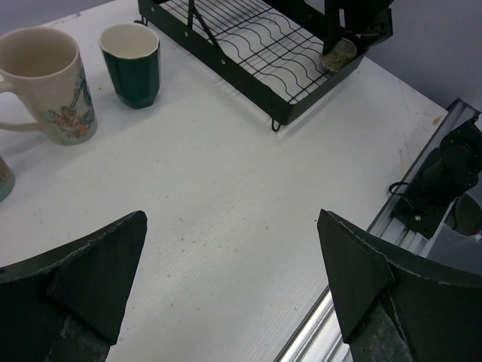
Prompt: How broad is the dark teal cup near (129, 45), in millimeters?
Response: 78

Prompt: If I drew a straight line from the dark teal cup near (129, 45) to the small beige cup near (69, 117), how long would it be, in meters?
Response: 0.146

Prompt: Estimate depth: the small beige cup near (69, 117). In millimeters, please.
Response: 393

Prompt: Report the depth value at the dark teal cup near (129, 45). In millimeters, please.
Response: 446

